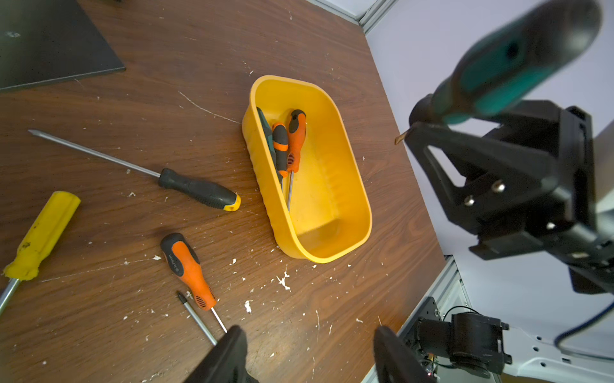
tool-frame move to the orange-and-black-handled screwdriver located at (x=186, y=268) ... 12 cm to the left, 6 cm down and 11 cm forward.
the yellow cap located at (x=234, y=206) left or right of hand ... Left.
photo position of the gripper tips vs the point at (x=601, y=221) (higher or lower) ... Lower.
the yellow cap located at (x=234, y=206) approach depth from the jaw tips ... 17 cm.
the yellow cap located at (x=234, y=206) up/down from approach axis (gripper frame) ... 3 cm down.
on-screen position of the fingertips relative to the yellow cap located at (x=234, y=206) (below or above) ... Below.
